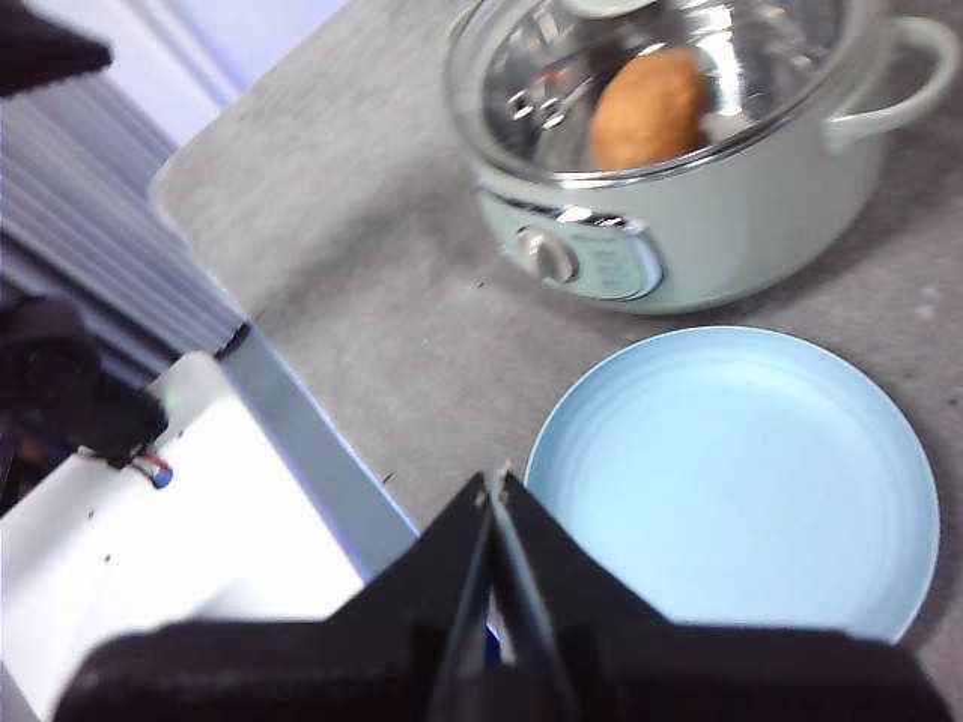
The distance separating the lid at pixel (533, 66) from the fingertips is 381 millimeters.
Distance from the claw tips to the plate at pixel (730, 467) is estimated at 269 millimeters.
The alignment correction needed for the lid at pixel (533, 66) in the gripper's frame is 27 millimeters right and 90 millimeters up.
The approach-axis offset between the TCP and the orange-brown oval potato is 293 millimeters.
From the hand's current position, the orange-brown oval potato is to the right.
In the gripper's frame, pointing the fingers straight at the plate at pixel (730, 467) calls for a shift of 129 millimeters right and 115 millimeters down.
